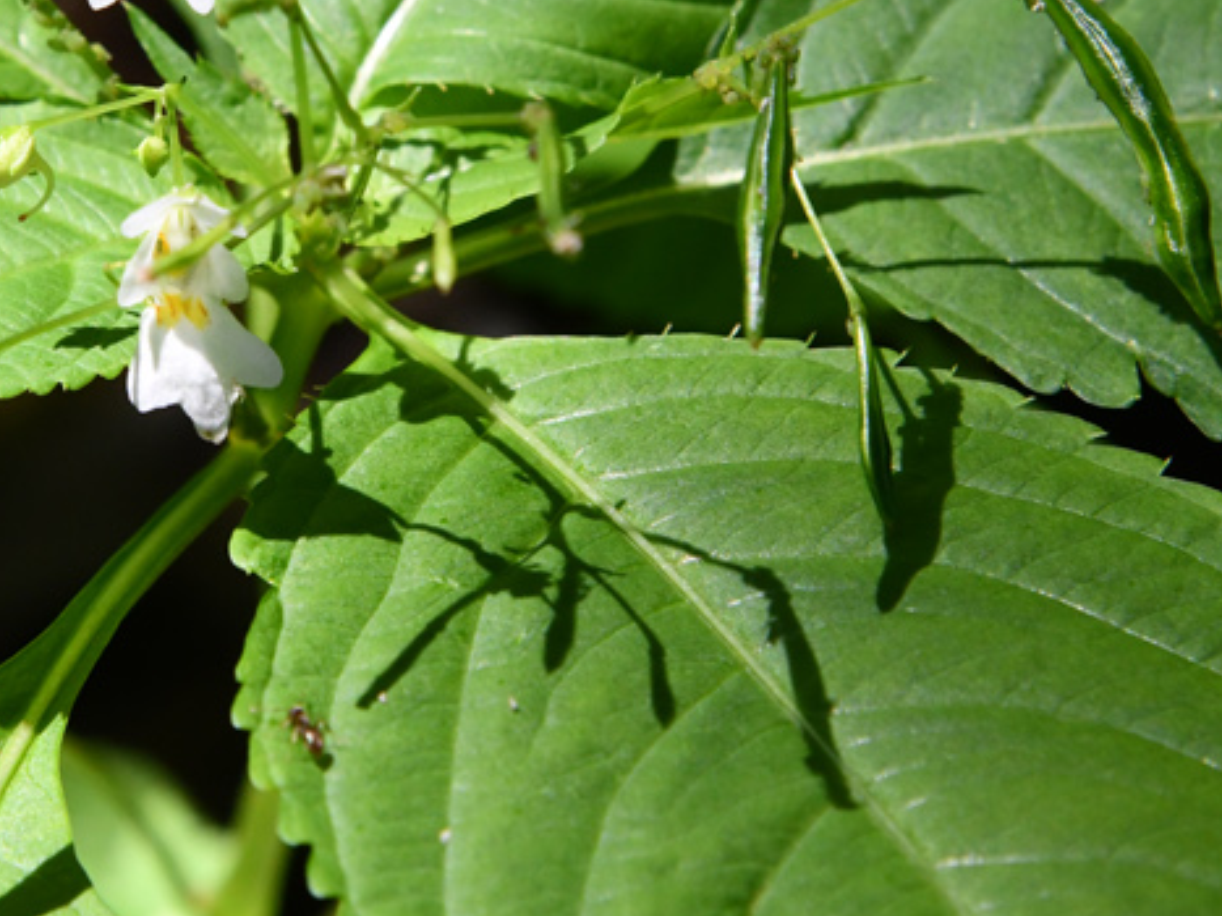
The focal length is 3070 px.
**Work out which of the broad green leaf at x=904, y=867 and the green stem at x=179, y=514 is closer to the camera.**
broad green leaf

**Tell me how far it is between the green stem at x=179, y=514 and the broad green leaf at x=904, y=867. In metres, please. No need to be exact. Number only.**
0.04

